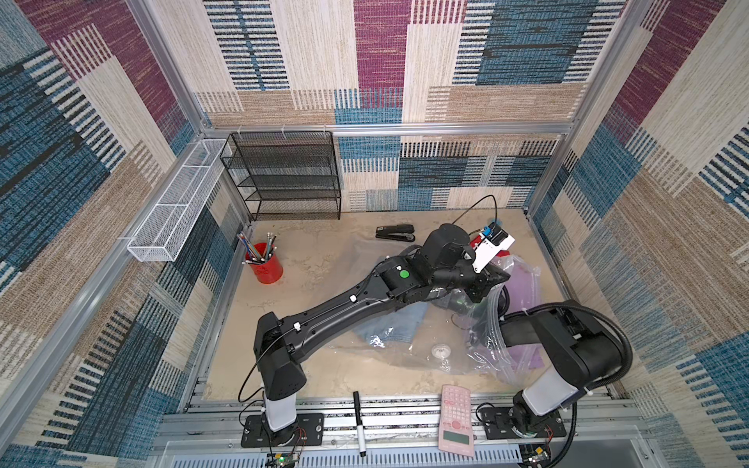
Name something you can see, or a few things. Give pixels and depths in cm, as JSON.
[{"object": "clear plastic vacuum bag", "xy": [451, 329], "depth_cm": 79.7}, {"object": "lilac folded garment", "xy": [525, 289], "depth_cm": 77.3}, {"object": "blue folded garment", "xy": [400, 325], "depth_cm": 81.0}, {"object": "pink calculator", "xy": [455, 406], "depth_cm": 76.7}, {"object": "red pen cup", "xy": [269, 271], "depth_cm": 98.3}, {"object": "pens in cup", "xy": [255, 259], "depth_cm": 89.2}]
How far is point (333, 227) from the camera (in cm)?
119.2
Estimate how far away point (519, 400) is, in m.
0.68
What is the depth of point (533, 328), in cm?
52.7
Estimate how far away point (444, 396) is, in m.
0.79
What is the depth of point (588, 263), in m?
0.94
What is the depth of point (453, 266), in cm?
52.5
